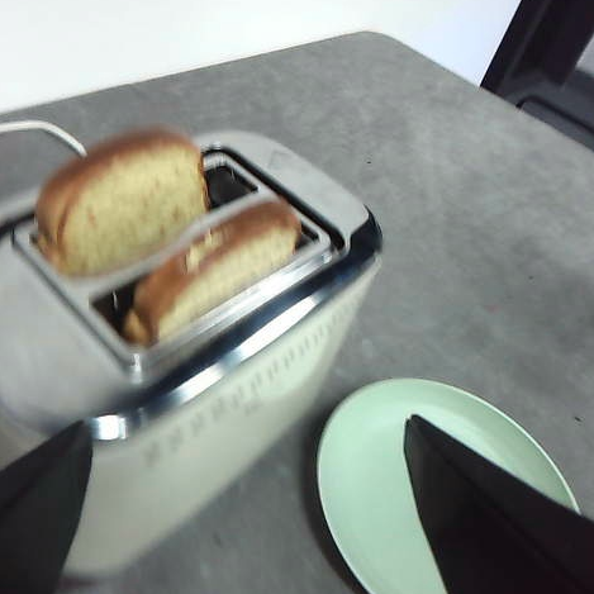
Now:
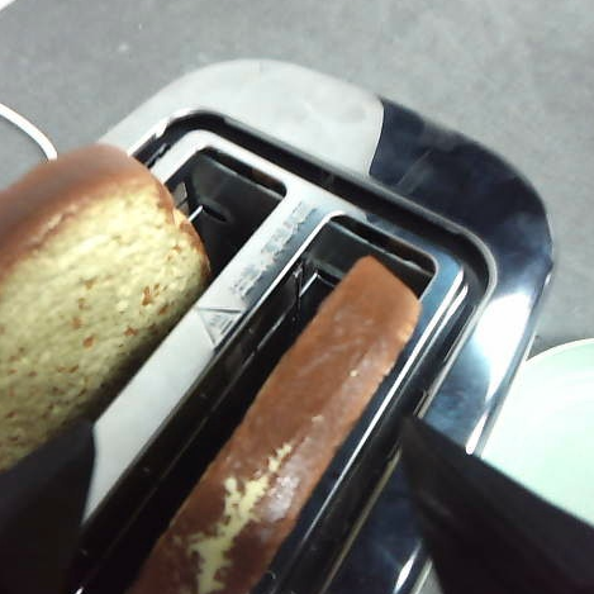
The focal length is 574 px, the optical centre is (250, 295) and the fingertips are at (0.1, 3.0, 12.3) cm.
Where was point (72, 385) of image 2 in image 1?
[129, 237]
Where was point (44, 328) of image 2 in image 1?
[134, 192]
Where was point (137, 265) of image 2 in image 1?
[178, 191]
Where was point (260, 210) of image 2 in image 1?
[241, 196]
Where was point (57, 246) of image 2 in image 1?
[155, 156]
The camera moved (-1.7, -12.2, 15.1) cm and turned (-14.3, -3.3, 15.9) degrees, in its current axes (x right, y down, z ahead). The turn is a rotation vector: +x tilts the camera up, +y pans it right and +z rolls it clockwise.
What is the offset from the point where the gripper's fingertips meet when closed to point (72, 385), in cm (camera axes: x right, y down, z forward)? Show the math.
Same point in image 1: (129, 237)
Lens distortion: small
Corrected for the turn = (129, 237) rotated by (14.3, 3.3, -15.9) degrees = (126, 122)
Parallax in y = 122 − 385 = -263 px
Pixels from centre = 122 − 295 = -173 px
Depth = (focal length × move down − pixels from centre × move ahead) ÷ parallax = (574 × (-12.2) − (-173) × 15.1) ÷ (-263) = (-7002.8 − (-2612.3)) ÷ (-263) = -4390.5 ÷ (-263) = 16.7 cm
Right of the camera = (x − centre x) × depth ÷ focal length = (72 − 250) × 16.7 ÷ 574 = -5.2 cm
Down from the camera = (y − centre y) × depth ÷ focal length = (385 − 295) × 16.7 ÷ 574 = 2.6 cm
From the fingertips = (right, down, depth) − fingertips = (-5.2, 2.6, 16.7) − (0.1, 3.0, 12.3) = (-5.3, -0.4, 4.4) cm
Between the fingers? no
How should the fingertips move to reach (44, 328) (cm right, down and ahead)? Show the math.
Same point in image 1: (134, 192)
Lens distortion: small
Corrected for the turn = (134, 192) rotated by (14.3, 3.3, -15.9) degrees = (115, 73)
Parallax in y = 73 − 328 = -255 px
Pixels from centre = 73 − 295 = -222 px
Depth = (focal length × move down − pixels from centre × move ahead) ÷ parallax = (574 × (-12.2) − (-222) × 15.1) ÷ (-255) = (-7002.8 − (-3352.2)) ÷ (-255) = -3650.6 ÷ (-255) = 14.3 cm
Right of the camera = (x − centre x) × depth ÷ focal length = (44 − 250) × 14.3 ÷ 574 = -5.1 cm
Down from the camera = (y − centre y) × depth ÷ focal length = (328 − 295) × 14.3 ÷ 574 = 0.8 cm
From the fingertips = (right, down, depth) − fingertips = (-5.1, 0.8, 14.3) − (0.1, 3.0, 12.3) = (-5.2, -2.2, 2.0) cm
Between the fingers? no
